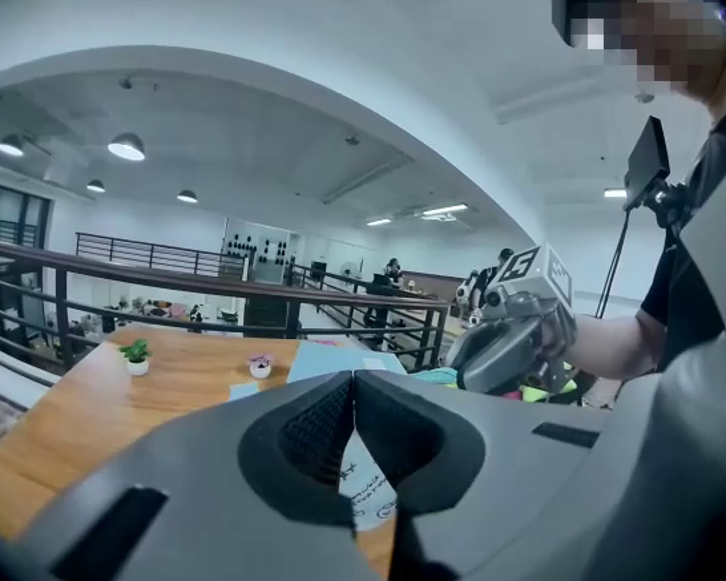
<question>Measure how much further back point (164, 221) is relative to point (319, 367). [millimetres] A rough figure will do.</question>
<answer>It's 3536 millimeters deeper.</answer>
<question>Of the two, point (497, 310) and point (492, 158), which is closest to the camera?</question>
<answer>Point (497, 310) sits closer.</answer>
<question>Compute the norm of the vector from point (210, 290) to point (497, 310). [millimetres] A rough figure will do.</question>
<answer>Best guess: 1007 millimeters.</answer>
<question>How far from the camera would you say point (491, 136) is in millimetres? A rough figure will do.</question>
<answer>The camera is 1722 millimeters from point (491, 136).</answer>
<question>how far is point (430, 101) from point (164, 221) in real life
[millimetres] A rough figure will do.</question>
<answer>About 6957 millimeters.</answer>
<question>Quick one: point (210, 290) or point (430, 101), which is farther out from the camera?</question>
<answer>point (430, 101)</answer>
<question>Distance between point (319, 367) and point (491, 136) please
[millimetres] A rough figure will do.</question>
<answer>2808 millimeters</answer>
